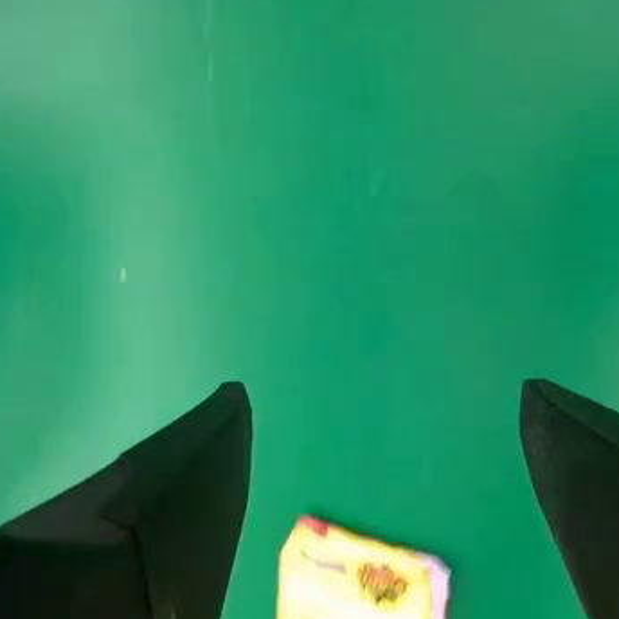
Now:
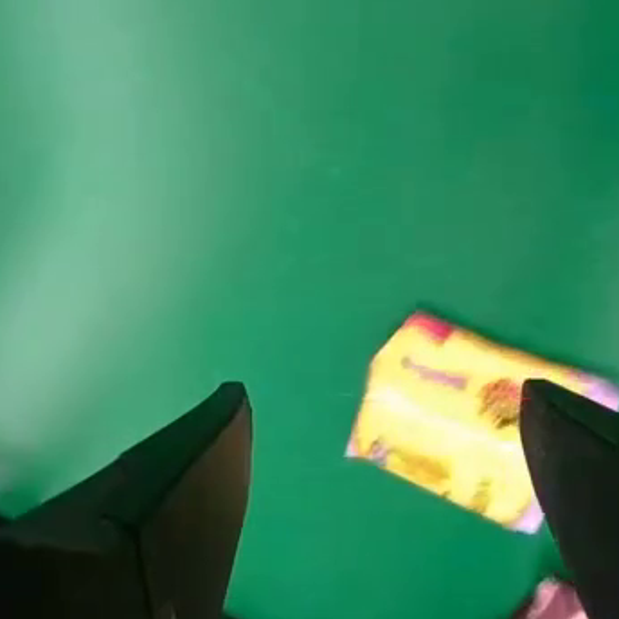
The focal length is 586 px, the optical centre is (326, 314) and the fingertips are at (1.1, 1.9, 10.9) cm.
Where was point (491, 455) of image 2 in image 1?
out of view
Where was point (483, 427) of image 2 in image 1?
[366, 603]
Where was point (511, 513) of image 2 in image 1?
out of view
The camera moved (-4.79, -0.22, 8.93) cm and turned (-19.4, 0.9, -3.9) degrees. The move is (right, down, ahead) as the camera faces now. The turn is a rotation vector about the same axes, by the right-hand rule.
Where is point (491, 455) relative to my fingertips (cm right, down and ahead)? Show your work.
In image 1: out of view, so can't triangulate
Estimated depth ≈ 21.2 cm
Right of the camera = (x - centre x) * depth / focal length = (491 - 326) * 21.2 / 586 = 6.0 cm
Down from the camera = (y - centre y) * depth / focal length = (455 - 314) * 21.2 / 586 = 5.1 cm
From the fingertips = (right, down, depth) - fingertips = (6.0, 5.1, 21.2) - (1.1, 1.9, 10.9) = (4.9, 3.2, 10.3) cm
Would closing now pinch that exact spot? no
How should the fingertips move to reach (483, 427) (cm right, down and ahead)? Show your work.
In image 1: (366, 603)
Lens distortion: small
Corrected for the turn = (366, 603) rotated by (19.4, -0.9, 3.9) degrees = (342, 386)
Shift in x = 342 - 483 = -141 px
Pixels from centre = 342 - 326 = 16 px
Depth = (focal length * move right - pixels from centre * move ahead) / shift = (586 * (-4.79) - 16 * 8.93) / (-141) = (-2806.94 - 142.88) / (-141) = -2949.82 / (-141) = 20.9 cm
Right of the camera = (x - centre x) * depth / focal length = (483 - 326) * 20.9 / 586 = 5.6 cm
Down from the camera = (y - centre y) * depth / focal length = (427 - 314) * 20.9 / 586 = 4.0 cm
From the fingertips = (right, down, depth) - fingertips = (5.6, 4.0, 20.9) - (1.1, 1.9, 10.9) = (4.5, 2.1, 10.0) cm
Would closing now pinch that exact spot? no
